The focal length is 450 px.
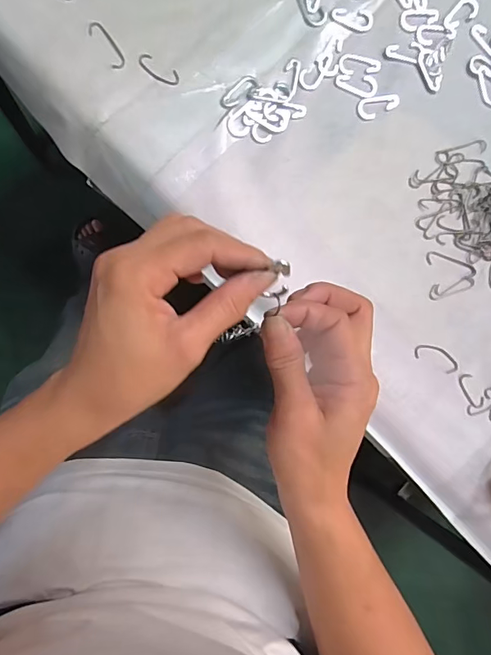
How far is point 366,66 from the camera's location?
399mm

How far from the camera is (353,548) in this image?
260mm

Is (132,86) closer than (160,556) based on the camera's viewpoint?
No

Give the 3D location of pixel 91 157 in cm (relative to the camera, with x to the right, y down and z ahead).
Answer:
(-13.2, -14.5, 37.1)

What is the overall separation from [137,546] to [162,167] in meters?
0.292

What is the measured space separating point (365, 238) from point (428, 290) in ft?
0.240

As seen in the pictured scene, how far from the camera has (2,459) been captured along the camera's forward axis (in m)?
0.220

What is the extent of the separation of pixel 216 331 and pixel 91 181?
24.4cm

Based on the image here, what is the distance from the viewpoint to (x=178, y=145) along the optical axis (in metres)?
0.362

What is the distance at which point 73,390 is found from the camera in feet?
0.694

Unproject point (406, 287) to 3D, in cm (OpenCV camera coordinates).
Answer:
(13.8, -3.5, 39.9)

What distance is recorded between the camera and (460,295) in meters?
0.407

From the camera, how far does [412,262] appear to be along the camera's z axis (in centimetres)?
40.1

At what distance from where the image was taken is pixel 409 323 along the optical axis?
398mm

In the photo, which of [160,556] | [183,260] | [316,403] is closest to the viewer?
[183,260]

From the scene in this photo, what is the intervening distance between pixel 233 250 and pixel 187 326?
0.042m

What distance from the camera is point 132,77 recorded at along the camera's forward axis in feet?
1.182

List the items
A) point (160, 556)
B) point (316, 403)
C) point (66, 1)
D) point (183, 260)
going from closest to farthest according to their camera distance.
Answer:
point (183, 260)
point (316, 403)
point (160, 556)
point (66, 1)

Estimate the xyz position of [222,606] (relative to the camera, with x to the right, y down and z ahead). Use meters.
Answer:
(-0.016, 0.187, 0.298)

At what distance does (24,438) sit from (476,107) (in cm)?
44.9

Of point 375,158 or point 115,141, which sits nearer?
point 115,141

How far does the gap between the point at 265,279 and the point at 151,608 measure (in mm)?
221

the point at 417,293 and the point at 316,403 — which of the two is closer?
the point at 316,403
